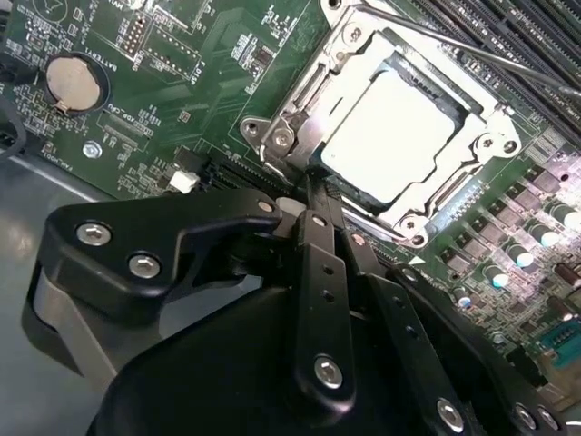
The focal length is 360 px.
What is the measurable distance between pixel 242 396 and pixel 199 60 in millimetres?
124

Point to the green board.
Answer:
[173, 101]

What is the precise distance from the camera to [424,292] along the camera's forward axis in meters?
0.115

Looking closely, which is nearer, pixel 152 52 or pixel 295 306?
pixel 295 306

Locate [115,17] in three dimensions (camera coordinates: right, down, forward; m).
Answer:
(-0.065, -0.074, 0.133)

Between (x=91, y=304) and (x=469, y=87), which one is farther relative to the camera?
(x=469, y=87)

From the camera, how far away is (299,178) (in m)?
0.159

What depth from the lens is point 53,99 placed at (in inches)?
5.59

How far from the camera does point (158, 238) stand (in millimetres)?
81

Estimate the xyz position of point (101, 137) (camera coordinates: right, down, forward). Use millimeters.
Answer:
(-81, -34, 154)

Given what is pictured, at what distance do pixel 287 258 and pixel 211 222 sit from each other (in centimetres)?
2.7

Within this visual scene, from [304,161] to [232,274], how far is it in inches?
2.44

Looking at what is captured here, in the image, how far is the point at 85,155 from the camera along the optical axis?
0.518ft

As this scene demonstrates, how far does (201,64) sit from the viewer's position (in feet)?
0.461

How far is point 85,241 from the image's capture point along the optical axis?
2.79 inches

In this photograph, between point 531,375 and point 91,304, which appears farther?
point 531,375

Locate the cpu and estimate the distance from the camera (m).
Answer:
(390, 136), 0.145 m

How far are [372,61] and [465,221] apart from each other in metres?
0.088

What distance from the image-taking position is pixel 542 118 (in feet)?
0.485
